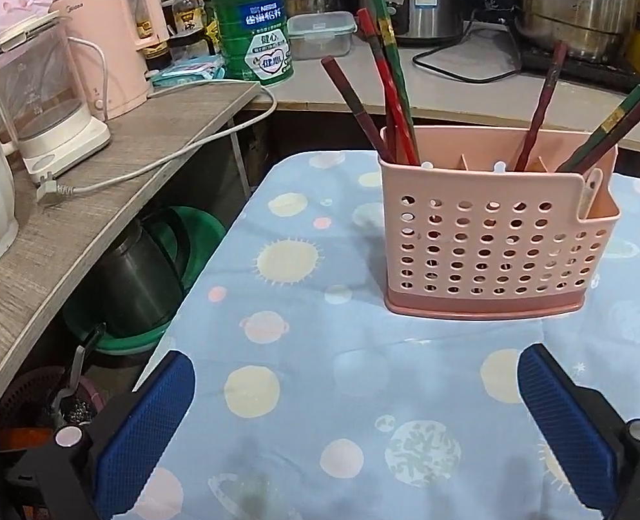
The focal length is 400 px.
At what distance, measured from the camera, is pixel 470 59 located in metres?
0.684

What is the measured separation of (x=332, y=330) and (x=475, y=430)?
0.144m

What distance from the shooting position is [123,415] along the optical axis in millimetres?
79

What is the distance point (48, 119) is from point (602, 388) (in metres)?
0.754

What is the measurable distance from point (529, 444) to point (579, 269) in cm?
14.5

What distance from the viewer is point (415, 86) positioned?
0.588m

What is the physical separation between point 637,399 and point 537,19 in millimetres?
686

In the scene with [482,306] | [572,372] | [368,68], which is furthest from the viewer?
[368,68]

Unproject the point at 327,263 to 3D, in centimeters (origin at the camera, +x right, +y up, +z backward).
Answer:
(0.7, -0.4, -38.9)

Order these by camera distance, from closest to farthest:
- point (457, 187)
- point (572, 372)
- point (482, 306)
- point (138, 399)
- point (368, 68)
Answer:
point (138, 399)
point (457, 187)
point (572, 372)
point (482, 306)
point (368, 68)

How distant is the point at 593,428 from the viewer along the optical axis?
0.064 metres

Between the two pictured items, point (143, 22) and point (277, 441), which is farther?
point (143, 22)

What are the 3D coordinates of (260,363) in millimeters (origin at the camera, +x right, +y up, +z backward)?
(-50, -85, -319)

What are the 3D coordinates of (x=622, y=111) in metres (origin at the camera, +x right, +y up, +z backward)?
(0.172, 0.083, -0.166)

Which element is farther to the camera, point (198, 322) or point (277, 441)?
point (198, 322)

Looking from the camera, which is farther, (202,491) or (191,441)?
(191,441)

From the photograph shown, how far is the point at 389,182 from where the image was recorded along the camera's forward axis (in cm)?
24.9

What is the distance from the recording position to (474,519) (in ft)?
0.674

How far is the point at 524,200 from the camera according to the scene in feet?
0.755

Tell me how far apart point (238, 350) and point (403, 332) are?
0.140m

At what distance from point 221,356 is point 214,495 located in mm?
122

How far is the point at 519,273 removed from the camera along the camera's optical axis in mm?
277

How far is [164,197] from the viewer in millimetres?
728
